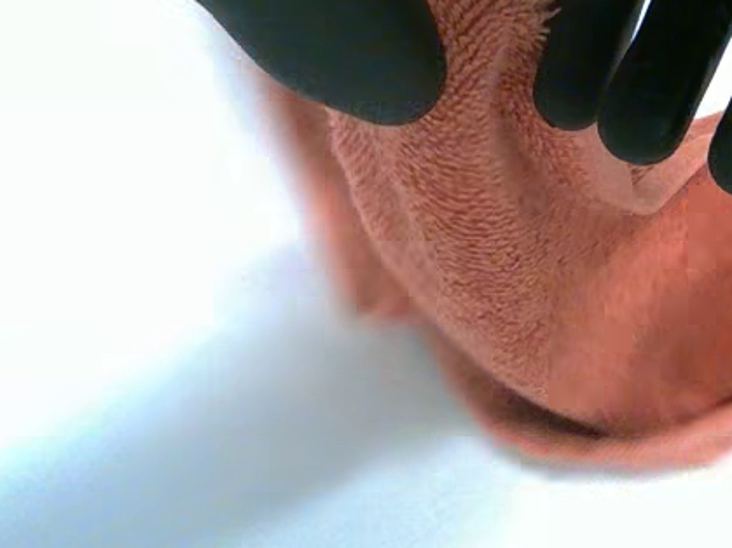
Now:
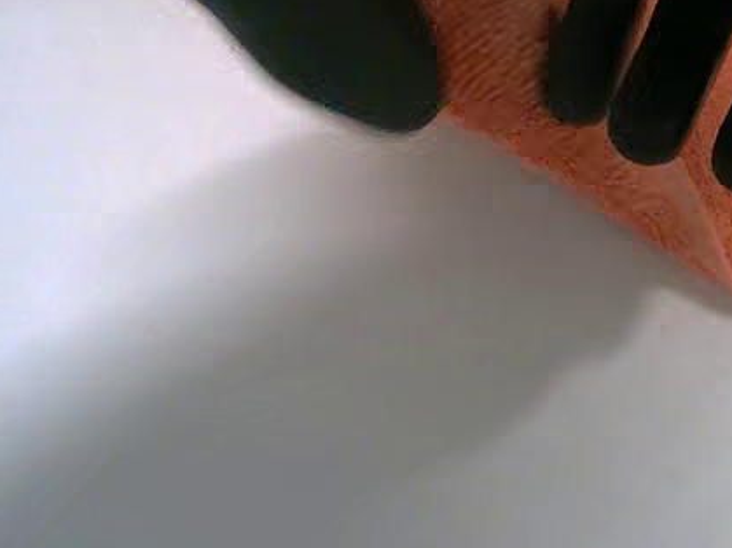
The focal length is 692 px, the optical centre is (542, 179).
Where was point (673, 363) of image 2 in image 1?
[417, 503]
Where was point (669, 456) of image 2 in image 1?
out of view
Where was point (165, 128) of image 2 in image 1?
[44, 259]
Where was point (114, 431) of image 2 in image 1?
out of view
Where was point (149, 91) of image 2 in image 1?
[38, 224]
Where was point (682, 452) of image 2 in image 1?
out of view
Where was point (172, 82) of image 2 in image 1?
[59, 218]
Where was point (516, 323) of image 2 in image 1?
[295, 457]
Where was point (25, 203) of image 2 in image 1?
out of view
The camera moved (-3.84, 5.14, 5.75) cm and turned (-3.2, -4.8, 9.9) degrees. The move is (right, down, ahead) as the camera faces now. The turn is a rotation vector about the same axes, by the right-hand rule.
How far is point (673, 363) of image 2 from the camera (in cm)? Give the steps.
In image 1: (417, 503)
Lens distortion: small
With the camera's turn undone = (417, 503) rotated by (3.2, 4.8, -9.9) degrees = (530, 466)
Shift in x = 530 − 673 = -143 px
Pixels from centre = 530 − 542 = -12 px
Depth = (focal length × move right − pixels from centre × move ahead) ÷ shift = (692 × (-3.84) − (-12) × 5.75) ÷ (-143) = (-2657.28 − (-69)) ÷ (-143) = -2588.28 ÷ (-143) = 18.1 cm
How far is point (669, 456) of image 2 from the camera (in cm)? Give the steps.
In image 1: out of view, so can't triangulate
Estimated depth ≈ 16.6 cm
